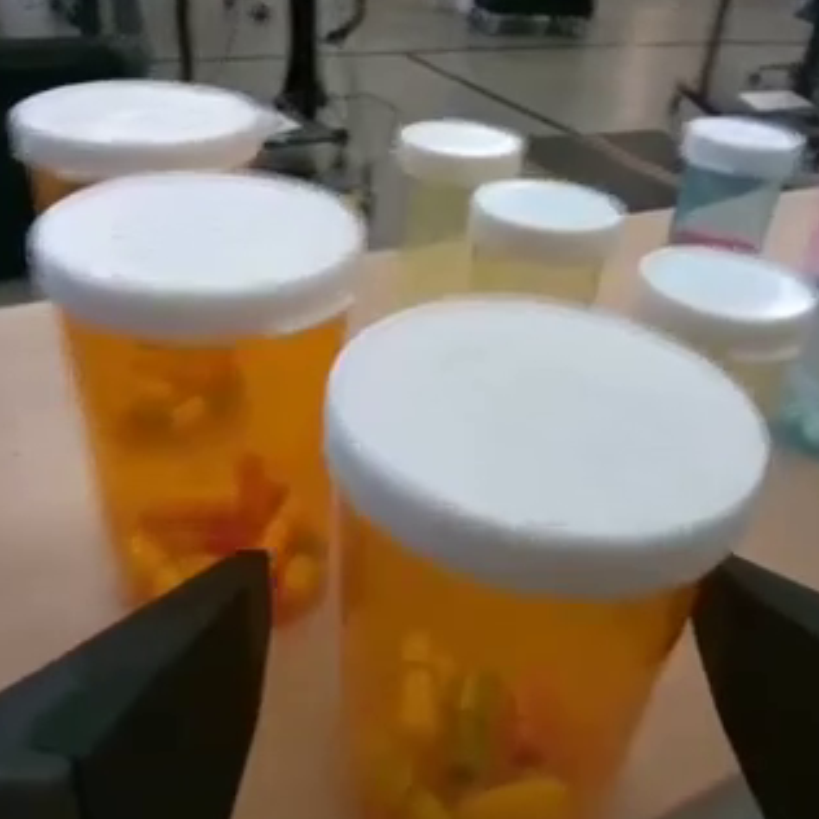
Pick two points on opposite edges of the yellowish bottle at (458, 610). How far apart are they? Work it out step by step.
Physical span ≈ 7.6 cm
Opposite edges: (358, 815), (604, 315)
Span in pixels = √((604 - 358)² + (815 - 315)²) = 557 px
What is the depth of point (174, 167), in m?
0.15
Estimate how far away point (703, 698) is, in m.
0.14
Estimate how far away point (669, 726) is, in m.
0.13
